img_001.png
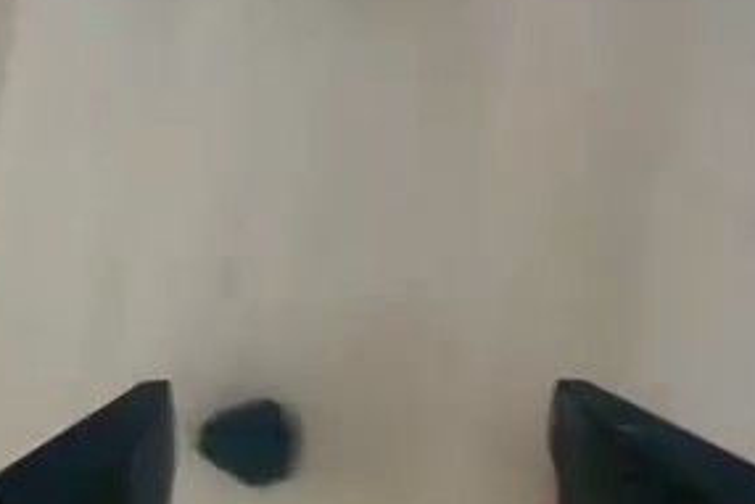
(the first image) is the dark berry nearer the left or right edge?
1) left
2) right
1
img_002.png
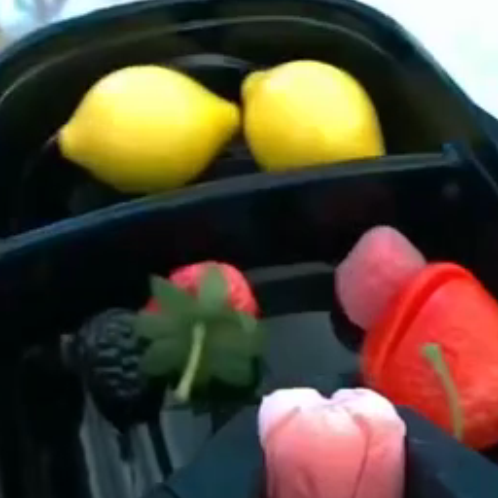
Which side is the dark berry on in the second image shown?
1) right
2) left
2
